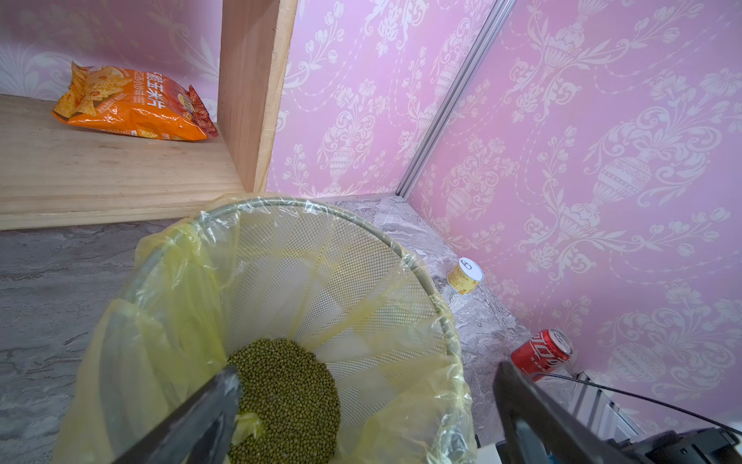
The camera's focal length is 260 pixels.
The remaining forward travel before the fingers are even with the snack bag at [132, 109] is 260 millimeters.
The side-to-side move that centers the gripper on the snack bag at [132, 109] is 269 millimeters left.
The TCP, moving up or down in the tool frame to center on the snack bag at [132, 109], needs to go 67 millimeters up.
